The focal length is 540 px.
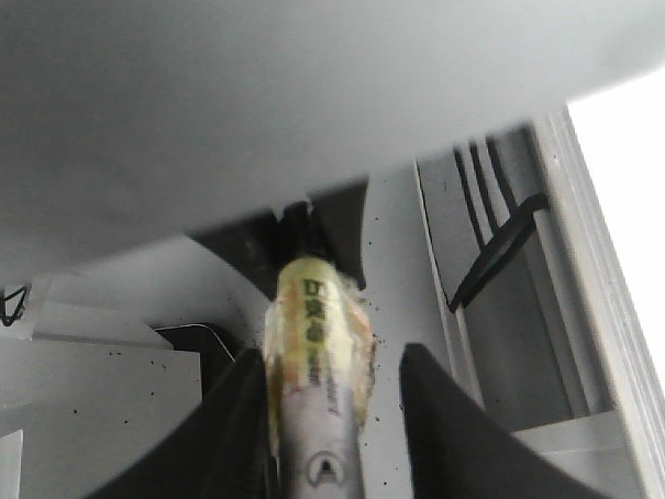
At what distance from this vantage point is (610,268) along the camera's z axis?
0.243 m

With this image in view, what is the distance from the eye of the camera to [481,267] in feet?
1.645

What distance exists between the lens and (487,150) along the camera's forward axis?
1.460 ft

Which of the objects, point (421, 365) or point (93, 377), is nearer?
point (421, 365)

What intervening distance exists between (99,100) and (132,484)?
1.88 inches

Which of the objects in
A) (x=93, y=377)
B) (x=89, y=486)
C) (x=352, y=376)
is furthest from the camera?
(x=93, y=377)

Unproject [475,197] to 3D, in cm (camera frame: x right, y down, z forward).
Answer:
(12.8, -4.7, 48.1)

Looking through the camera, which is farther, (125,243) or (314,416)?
(314,416)

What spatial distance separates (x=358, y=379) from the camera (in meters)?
0.113

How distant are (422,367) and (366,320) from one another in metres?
0.035

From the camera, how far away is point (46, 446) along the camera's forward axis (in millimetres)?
511

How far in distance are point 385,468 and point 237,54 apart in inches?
40.23

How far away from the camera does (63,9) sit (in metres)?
0.040

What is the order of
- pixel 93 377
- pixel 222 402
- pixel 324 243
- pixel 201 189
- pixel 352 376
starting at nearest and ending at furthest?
pixel 201 189 < pixel 222 402 < pixel 352 376 < pixel 324 243 < pixel 93 377

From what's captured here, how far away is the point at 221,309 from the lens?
108.6cm

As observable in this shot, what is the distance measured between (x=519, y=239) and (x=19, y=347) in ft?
1.512

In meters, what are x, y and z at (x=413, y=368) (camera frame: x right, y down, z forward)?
(0.015, 0.022, 0.100)

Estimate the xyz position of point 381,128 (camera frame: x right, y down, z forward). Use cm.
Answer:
(0.5, -1.3, 5.5)

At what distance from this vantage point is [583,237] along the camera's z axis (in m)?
0.253

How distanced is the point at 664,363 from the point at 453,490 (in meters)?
0.191

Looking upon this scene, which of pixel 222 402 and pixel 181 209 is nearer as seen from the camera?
pixel 181 209

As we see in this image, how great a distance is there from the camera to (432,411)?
86 millimetres

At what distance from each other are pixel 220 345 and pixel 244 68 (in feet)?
3.037
